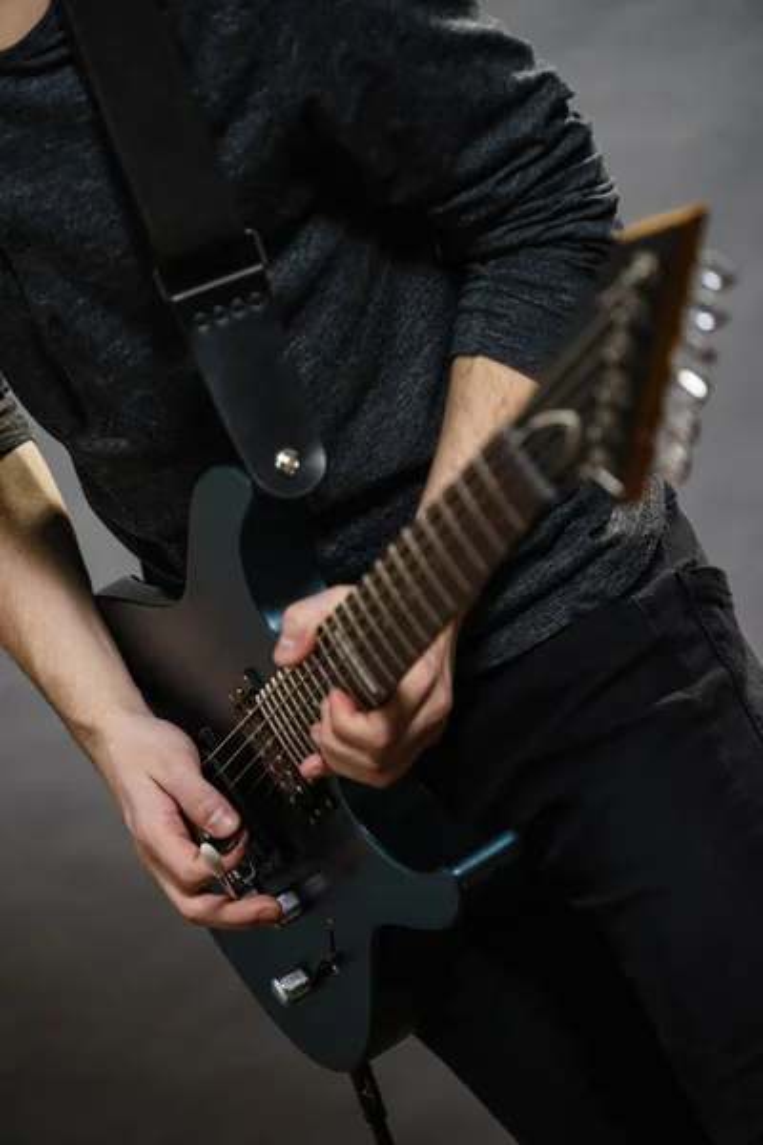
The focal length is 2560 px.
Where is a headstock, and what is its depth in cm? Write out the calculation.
Position in the image: (634, 363)
Endpoints: (588, 481), (699, 207)
Size in pixels = √((699 - 588)² + (481 - 207)²) = 296 px
Actual size ≈ 14.4 cm
Distance = focal length × actual size / size in pixels = 2560 × 14.4 / 296 = 124.5 cm
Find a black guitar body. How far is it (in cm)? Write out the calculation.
Position in the image: (323, 852)
Endpoints: (197, 491), (397, 1040)
Size in pixels = √((397 - 197)² + (1040 - 491)²) = 584 px
Actual size ≈ 37.6 cm
Distance = focal length × actual size / size in pixels = 2560 × 37.6 / 584 = 164.8 cm
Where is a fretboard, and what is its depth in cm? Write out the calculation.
Position in the image: (428, 575)
Endpoints: (321, 697), (529, 458)
Size in pixels = √((529 - 321)² + (697 - 458)²) = 317 px
Actual size ≈ 17.1 cm
Distance = focal length × actual size / size in pixels = 2560 × 17.1 / 317 = 138.1 cm
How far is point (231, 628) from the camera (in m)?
1.652
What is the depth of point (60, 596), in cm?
182.4
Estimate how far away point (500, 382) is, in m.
1.554
